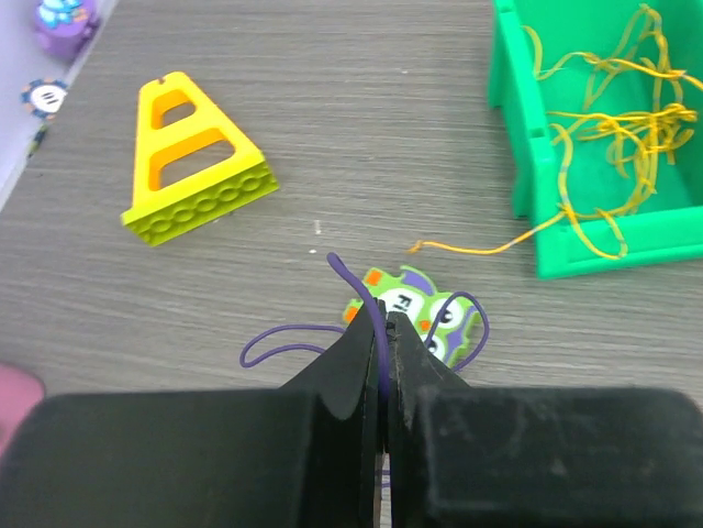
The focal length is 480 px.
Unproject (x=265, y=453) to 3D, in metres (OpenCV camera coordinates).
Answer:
(-0.006, 0.014, 0.036)

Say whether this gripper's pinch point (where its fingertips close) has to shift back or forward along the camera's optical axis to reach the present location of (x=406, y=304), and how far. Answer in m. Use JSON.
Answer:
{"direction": "forward", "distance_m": 0.116}

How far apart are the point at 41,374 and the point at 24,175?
0.545 feet

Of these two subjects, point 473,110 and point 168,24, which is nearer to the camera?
point 473,110

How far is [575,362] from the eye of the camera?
0.251 m

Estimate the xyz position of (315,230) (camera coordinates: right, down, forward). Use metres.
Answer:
(-0.023, -0.022, 0.317)

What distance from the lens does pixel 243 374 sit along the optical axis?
0.285m

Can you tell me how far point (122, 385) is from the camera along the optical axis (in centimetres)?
29.8

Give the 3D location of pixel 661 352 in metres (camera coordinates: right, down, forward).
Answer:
(0.170, 0.049, 0.244)

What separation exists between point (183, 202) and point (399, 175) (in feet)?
0.466

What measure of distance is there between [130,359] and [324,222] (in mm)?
146

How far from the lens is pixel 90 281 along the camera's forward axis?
333 mm

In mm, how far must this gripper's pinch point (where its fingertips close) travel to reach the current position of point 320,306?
148

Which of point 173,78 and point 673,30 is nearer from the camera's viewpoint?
point 673,30

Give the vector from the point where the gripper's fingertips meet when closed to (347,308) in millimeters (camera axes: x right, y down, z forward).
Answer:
(-12, 7, 122)

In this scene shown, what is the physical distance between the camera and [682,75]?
256 millimetres

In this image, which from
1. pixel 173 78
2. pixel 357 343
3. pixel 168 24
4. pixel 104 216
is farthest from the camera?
pixel 168 24

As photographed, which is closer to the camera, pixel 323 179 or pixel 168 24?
pixel 323 179

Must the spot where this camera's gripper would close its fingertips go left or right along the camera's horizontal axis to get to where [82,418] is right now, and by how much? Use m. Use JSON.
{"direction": "left", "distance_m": 0.030}

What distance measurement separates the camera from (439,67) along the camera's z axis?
358 millimetres

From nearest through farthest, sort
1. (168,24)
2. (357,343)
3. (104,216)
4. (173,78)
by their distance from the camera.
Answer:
(357,343), (104,216), (173,78), (168,24)

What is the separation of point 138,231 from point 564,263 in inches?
10.28

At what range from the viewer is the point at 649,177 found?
25.0cm

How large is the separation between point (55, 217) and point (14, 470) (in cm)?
38.3

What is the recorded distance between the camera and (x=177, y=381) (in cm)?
29.1

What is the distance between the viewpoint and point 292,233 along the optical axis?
12.58 inches

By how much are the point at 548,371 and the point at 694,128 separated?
6.57 inches
